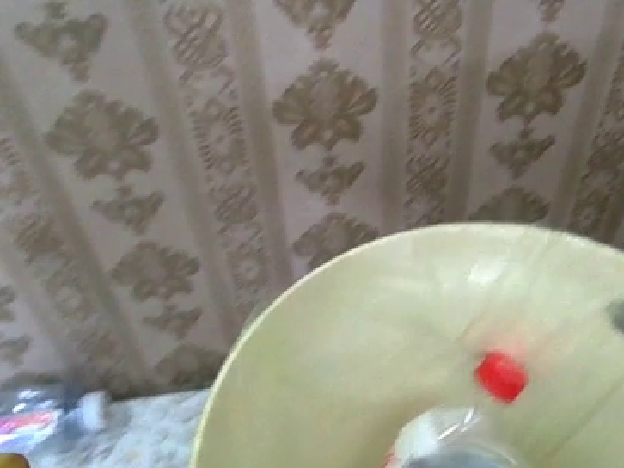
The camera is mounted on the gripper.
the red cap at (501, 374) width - 3.3 centimetres
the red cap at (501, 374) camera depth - 42.2 centimetres
